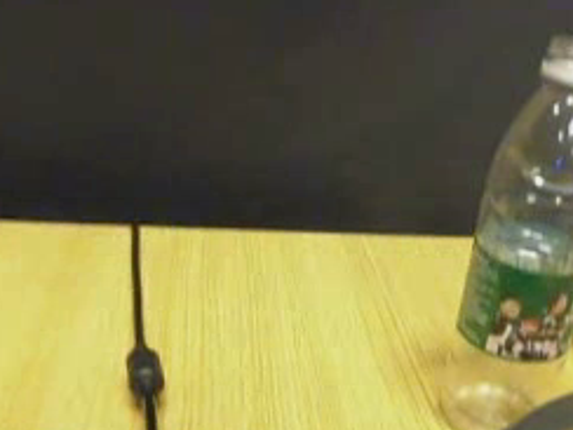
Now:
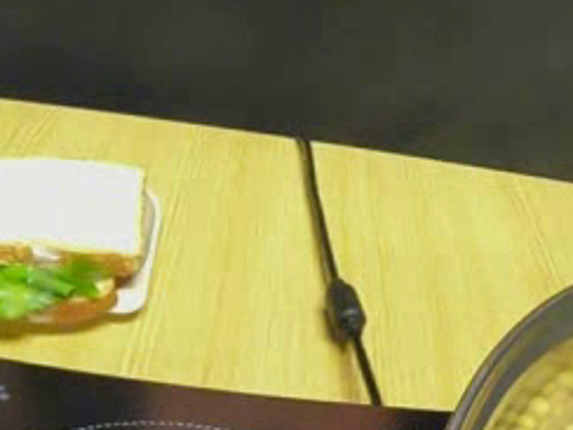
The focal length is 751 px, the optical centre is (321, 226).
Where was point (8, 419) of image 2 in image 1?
out of view
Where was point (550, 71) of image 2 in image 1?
[389, 124]
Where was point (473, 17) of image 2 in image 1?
[296, 78]
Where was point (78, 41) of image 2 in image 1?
out of view
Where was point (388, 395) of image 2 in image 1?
out of view
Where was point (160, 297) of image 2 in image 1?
out of view
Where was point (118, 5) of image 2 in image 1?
out of view
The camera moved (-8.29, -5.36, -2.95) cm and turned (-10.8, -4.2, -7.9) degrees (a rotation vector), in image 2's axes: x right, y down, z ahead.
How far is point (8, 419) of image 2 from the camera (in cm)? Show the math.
In image 1: out of view, so can't triangulate
Estimated depth ≈ 27.6 cm
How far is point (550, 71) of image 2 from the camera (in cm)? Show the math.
In image 1: (389, 124)
Lens distortion: too large to triangulate
Estimated depth ≈ 67.8 cm
